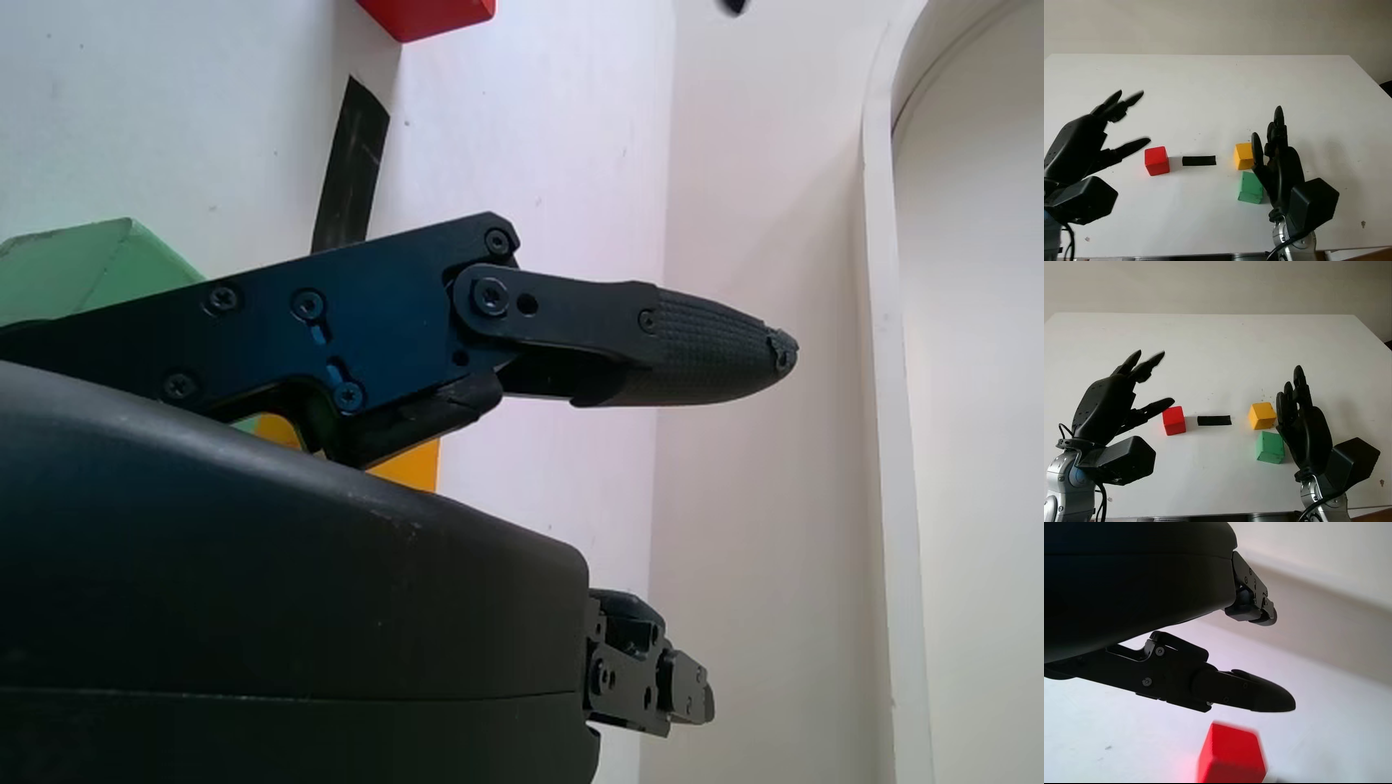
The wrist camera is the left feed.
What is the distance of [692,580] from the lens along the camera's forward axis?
0.74 m

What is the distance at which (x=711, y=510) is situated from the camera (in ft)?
2.49

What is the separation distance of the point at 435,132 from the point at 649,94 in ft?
1.61

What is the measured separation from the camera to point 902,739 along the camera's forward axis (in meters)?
0.60

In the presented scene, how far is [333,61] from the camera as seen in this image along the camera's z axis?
0.825 ft

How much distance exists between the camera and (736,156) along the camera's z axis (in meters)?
0.86

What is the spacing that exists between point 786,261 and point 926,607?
1.463 feet

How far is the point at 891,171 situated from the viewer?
0.76 meters

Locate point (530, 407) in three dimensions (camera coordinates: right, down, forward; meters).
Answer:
(-0.003, 0.009, 0.441)

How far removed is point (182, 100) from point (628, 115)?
0.53 meters

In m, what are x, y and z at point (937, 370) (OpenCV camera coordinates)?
(0.502, -0.030, 0.796)

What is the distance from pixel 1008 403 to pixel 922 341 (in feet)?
0.39

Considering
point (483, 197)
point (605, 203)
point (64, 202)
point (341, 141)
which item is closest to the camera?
point (64, 202)

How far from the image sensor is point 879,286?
72.1cm

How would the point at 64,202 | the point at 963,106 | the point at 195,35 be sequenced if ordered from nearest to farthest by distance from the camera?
the point at 64,202 → the point at 195,35 → the point at 963,106

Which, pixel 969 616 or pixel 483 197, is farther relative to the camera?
pixel 969 616

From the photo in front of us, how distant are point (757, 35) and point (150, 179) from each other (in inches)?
37.13

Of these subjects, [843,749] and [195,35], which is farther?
[843,749]

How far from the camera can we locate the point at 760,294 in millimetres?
819

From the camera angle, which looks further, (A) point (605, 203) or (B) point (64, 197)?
(A) point (605, 203)

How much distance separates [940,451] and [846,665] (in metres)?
0.28

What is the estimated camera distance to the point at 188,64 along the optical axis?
0.633 ft

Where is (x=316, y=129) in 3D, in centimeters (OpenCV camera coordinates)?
(-8.3, -10.0, 24.3)
